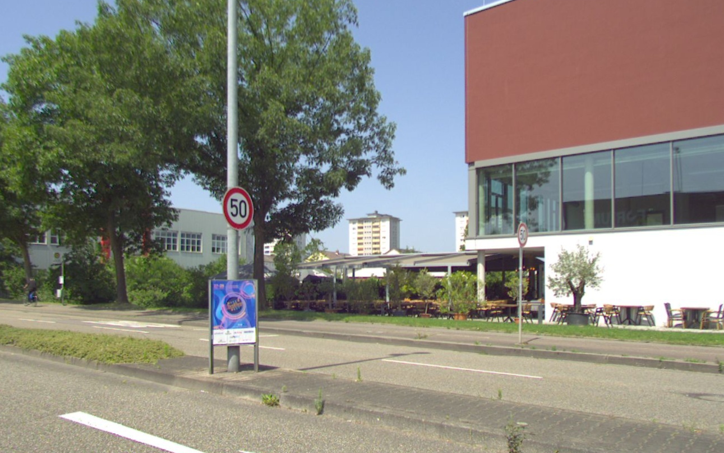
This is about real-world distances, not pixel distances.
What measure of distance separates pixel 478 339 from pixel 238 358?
726cm

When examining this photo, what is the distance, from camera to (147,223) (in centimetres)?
3330

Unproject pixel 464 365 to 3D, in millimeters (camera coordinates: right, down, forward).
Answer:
(1981, 2639, 10977)

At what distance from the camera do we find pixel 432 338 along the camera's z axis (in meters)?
15.7

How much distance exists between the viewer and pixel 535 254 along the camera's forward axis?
3003 cm

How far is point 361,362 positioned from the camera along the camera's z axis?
10.7 meters

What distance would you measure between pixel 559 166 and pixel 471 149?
4.24m

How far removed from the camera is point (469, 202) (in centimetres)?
2720

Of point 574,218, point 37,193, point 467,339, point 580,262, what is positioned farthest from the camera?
point 574,218

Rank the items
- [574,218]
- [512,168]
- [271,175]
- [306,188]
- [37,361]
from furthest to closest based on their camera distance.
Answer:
[574,218], [512,168], [306,188], [271,175], [37,361]

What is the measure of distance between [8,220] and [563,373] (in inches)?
1468

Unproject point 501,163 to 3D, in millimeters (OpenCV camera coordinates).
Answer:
(6278, -2752, 26253)

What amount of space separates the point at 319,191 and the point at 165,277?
31234 millimetres

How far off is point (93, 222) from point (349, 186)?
712 inches

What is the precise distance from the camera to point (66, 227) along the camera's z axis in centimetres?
3294

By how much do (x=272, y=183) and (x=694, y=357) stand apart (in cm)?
1665

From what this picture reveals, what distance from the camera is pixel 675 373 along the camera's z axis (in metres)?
10.9

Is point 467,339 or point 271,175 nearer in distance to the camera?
point 467,339

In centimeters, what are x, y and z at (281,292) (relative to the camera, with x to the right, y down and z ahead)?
(-518, 411, 3528)

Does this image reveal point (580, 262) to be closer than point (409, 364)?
No

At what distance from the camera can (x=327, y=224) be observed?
2503 cm

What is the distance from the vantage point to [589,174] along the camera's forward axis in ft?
80.5

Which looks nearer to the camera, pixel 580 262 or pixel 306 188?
pixel 580 262
